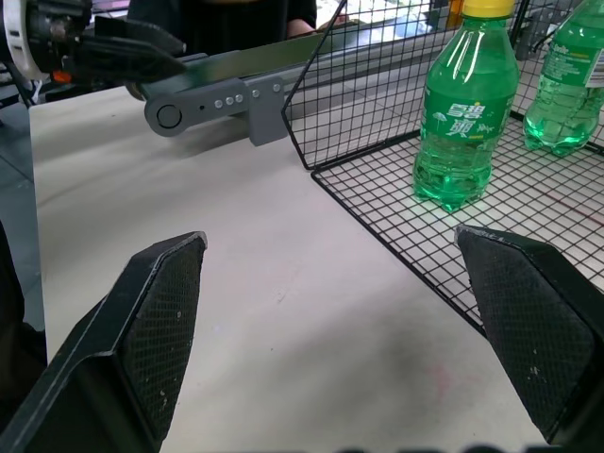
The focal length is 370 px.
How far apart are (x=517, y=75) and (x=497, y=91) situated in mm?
21

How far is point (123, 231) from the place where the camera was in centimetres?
30.8

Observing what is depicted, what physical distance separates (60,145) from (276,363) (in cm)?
39.0

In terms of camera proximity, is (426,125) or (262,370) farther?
(426,125)

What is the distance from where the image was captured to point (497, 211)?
1.001ft

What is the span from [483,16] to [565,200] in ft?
0.568

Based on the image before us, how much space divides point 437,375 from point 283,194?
19.4cm

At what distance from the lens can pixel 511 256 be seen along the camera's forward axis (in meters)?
0.078

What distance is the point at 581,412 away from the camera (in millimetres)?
61

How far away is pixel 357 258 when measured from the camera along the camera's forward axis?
27.3cm

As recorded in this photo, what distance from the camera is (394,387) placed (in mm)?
198

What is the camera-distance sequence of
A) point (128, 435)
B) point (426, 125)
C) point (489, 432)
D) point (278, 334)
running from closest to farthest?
1. point (128, 435)
2. point (489, 432)
3. point (278, 334)
4. point (426, 125)

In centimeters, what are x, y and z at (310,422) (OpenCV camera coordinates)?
(0.7, 9.9, 18.5)

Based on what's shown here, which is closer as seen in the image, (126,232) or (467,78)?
(467,78)

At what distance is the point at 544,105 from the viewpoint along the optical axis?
0.342m

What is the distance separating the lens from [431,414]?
18.6 centimetres

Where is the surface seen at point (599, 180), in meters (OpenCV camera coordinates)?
(0.267, -0.039, 0.324)

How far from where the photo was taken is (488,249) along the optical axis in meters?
0.087

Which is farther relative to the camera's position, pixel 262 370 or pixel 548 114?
pixel 548 114

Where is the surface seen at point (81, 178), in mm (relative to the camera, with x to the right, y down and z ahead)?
(-219, -48, 376)

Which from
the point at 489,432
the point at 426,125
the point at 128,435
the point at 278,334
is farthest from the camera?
the point at 426,125

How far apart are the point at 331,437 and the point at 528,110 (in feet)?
1.171

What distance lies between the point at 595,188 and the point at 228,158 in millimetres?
338
